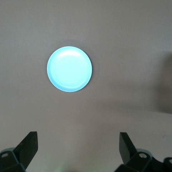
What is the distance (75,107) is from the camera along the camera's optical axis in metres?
0.613

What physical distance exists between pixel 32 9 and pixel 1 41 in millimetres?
185

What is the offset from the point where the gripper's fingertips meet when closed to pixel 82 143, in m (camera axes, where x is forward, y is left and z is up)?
(0.476, 0.008, -0.201)

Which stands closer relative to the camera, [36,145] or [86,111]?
[36,145]

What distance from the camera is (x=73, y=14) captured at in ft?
1.798

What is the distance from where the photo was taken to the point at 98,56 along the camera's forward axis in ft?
1.869

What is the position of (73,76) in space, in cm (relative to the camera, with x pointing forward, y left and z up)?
(58.4, 5.3, 4.1)

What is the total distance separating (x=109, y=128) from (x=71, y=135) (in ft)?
0.586

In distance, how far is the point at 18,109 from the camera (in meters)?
0.630

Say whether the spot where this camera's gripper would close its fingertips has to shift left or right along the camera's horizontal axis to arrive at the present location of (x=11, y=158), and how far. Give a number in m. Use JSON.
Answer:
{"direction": "left", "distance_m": 0.045}

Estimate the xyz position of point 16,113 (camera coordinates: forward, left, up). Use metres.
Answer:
(0.634, 0.318, -0.126)

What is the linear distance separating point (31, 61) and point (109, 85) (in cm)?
34.6

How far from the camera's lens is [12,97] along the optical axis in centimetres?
62.3

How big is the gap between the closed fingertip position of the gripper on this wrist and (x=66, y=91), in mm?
427

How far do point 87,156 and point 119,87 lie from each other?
1.181ft

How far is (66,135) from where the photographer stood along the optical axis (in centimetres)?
63.8

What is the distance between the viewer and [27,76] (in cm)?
60.2

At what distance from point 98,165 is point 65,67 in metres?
0.485

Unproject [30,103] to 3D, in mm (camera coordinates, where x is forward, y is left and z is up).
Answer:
(622, 248, -78)

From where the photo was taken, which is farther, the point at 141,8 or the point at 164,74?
the point at 164,74

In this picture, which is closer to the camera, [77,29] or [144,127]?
[77,29]

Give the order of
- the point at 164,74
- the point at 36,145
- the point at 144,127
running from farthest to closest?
the point at 144,127 → the point at 164,74 → the point at 36,145

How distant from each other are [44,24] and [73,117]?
41.0cm

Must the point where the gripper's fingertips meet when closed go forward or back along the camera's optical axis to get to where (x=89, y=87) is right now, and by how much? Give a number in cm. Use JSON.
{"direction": "forward", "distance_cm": 43.0}

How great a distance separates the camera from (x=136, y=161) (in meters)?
0.098

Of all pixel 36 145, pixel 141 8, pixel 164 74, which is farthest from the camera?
pixel 164 74

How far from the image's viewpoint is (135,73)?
0.572 metres
